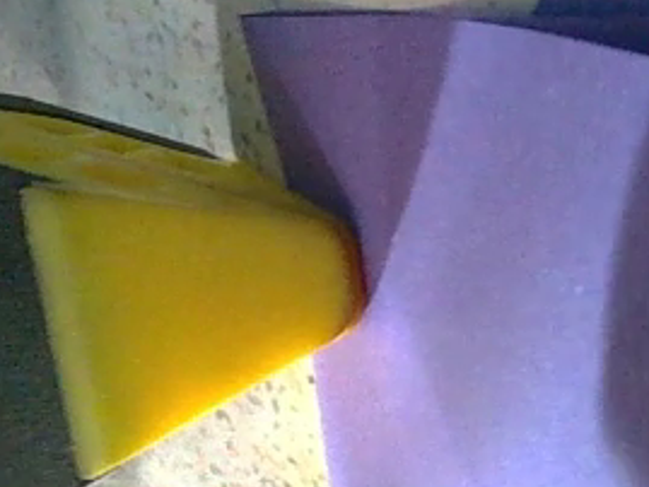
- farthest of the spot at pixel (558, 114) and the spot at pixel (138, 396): the spot at pixel (138, 396)
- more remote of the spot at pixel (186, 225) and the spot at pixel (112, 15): the spot at pixel (112, 15)
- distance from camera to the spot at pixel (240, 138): 14.9 cm
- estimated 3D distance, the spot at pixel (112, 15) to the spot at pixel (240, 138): 4.9 cm
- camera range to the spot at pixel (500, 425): 9.5 cm
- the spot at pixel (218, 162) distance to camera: 14.3 cm
